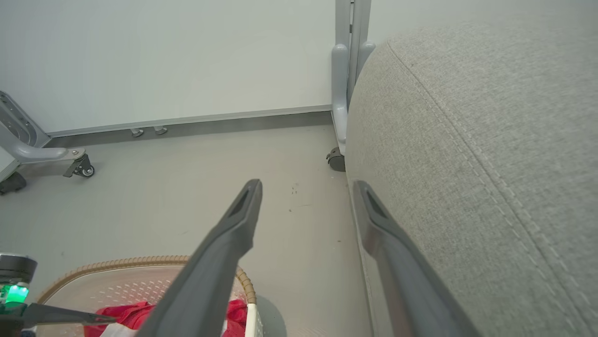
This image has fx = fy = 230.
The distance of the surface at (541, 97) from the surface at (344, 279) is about thirty-six centimetres.
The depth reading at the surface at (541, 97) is fourteen centimetres.
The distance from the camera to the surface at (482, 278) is eleven centimetres.
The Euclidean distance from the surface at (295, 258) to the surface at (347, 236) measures eleven centimetres.
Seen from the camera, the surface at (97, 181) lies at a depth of sixty-five centimetres.
